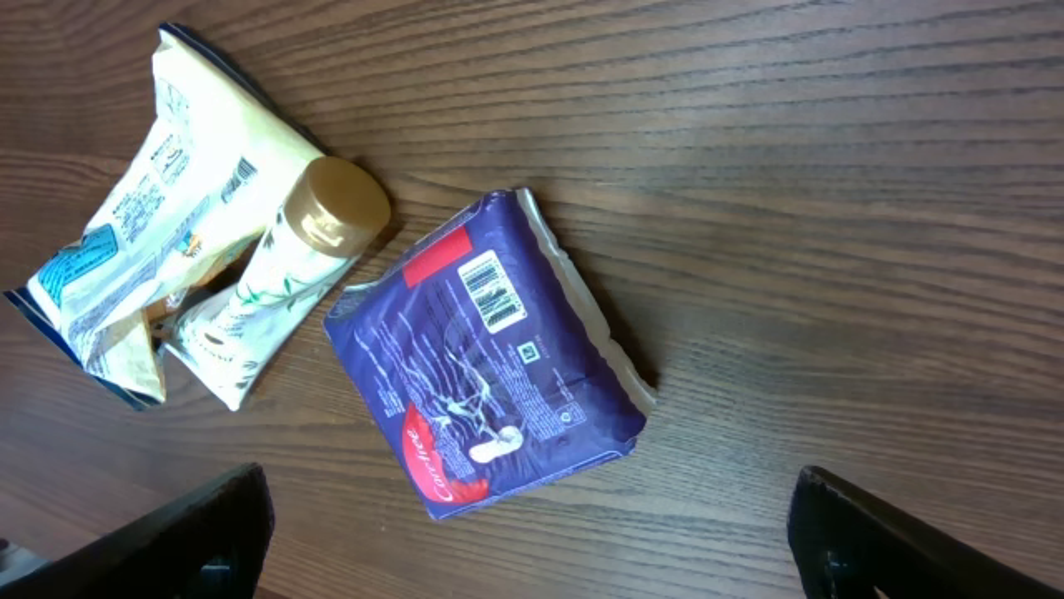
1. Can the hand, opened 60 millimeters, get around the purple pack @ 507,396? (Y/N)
N
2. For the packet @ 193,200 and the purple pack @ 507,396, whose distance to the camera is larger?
the packet
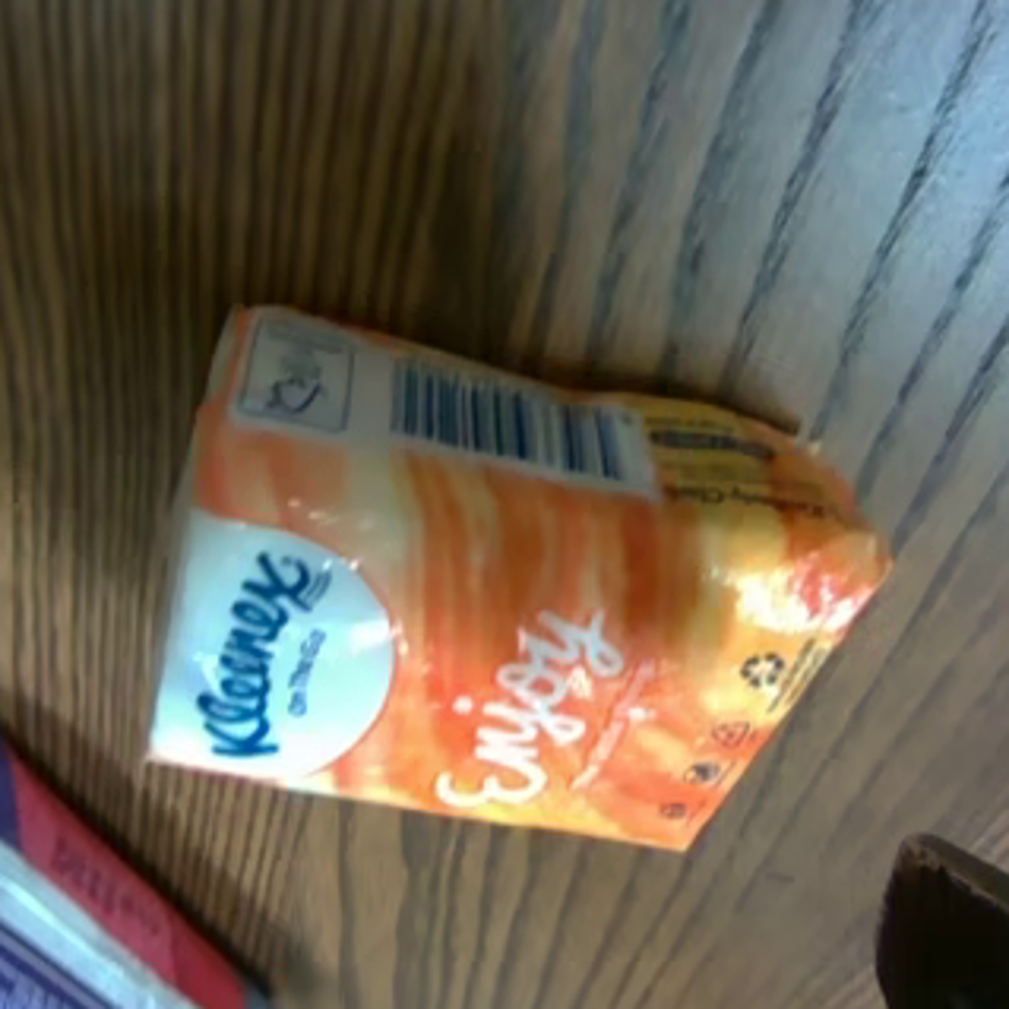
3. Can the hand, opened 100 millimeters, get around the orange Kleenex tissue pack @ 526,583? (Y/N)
Y
